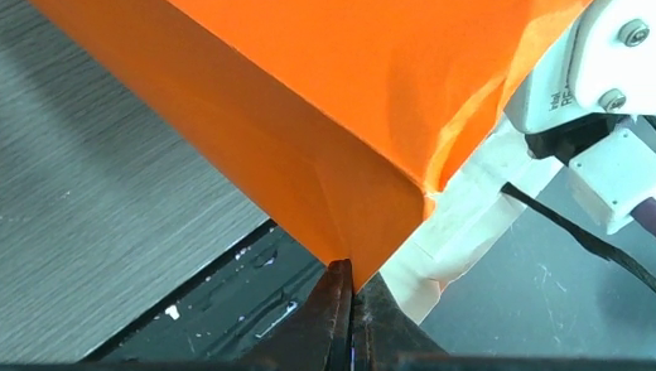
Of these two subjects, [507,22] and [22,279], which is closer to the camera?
[507,22]

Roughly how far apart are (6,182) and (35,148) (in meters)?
0.023

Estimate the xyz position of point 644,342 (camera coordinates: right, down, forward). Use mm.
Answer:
(383, 190, 628)

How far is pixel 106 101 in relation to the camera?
31.2cm

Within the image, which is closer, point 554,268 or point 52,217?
point 52,217

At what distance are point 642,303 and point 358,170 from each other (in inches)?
25.39

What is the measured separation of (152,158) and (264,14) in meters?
0.239

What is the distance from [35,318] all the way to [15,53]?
0.465 ft

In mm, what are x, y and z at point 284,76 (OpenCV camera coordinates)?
(-8, -20, 104)

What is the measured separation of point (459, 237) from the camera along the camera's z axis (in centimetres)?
19.9

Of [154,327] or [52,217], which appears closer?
[52,217]

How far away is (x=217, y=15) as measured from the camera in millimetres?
110

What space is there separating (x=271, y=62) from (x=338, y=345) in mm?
54

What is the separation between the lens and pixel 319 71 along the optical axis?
102mm

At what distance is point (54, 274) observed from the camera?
1.011 feet

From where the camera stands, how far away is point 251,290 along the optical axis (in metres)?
0.368

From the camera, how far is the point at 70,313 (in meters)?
0.314

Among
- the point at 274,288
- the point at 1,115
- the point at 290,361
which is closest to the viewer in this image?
the point at 290,361

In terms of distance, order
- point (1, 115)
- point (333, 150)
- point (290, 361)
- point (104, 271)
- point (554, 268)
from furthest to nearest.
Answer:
point (554, 268) → point (104, 271) → point (1, 115) → point (333, 150) → point (290, 361)

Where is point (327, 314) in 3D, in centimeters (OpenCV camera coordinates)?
(0.0, 2.3, 9.8)

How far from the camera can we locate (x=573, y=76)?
0.372 ft

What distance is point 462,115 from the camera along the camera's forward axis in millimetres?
92
